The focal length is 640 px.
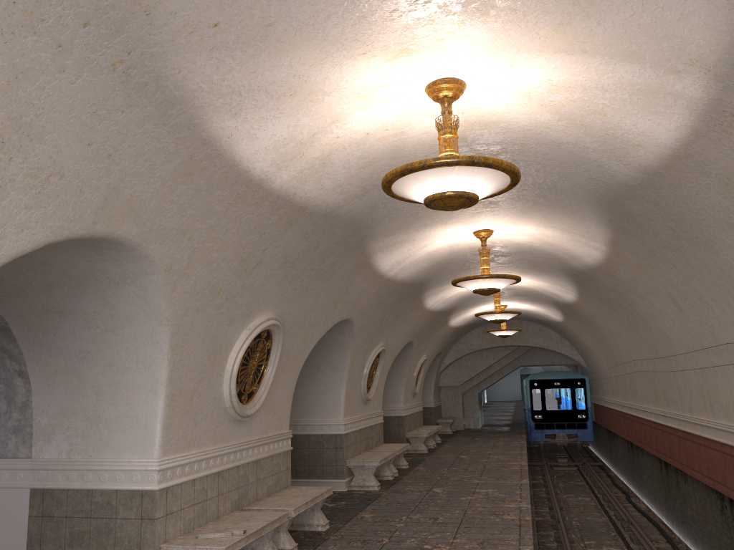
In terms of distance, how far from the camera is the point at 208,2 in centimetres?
327

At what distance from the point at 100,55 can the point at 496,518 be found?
299 inches

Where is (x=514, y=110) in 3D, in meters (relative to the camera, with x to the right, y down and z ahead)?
(1.19, -1.33, 5.14)

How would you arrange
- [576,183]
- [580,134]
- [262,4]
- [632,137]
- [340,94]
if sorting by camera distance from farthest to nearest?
1. [576,183]
2. [580,134]
3. [632,137]
4. [340,94]
5. [262,4]

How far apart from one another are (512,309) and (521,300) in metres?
2.54

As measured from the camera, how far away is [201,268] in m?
5.45

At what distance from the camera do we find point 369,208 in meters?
7.04

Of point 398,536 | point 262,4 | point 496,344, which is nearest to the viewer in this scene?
point 262,4

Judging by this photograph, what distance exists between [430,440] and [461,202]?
1459 centimetres

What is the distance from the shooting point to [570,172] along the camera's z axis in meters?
6.33

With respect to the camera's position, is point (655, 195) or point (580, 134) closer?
point (580, 134)

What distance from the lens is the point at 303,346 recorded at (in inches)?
343

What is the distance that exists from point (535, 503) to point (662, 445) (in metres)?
4.05

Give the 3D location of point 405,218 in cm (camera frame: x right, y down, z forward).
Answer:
(48, -71, 790)

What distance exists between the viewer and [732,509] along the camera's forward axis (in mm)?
8261

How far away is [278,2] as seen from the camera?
3465mm

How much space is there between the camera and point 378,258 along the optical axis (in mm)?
8949

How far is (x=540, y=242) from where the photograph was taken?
9.76m

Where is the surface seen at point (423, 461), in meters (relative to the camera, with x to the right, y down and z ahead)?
(1.33, 4.40, 14.98)

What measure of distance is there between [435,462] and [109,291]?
36.5 ft

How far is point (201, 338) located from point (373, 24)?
11.2ft

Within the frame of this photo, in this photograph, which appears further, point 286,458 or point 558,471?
point 558,471

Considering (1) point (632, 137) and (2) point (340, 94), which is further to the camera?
(1) point (632, 137)
